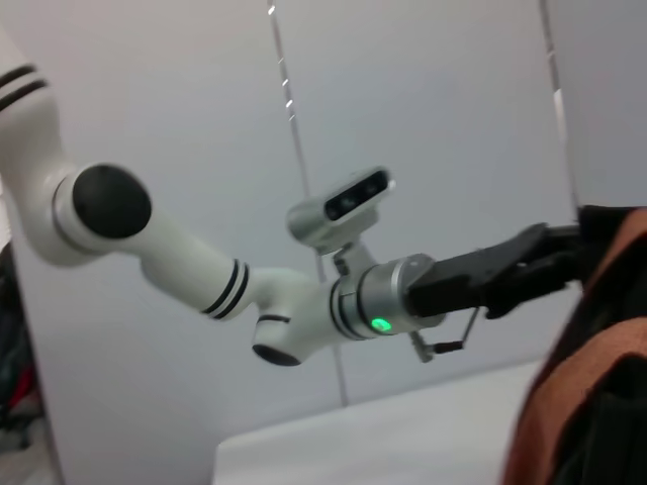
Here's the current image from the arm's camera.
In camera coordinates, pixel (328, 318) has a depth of 22.0 inches.
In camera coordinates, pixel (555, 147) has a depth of 36.4 inches.
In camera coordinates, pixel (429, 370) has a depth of 36.5 inches.
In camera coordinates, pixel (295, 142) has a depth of 34.2 inches.
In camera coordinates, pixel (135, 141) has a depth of 33.1 inches.
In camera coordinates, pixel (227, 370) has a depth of 34.6 inches.
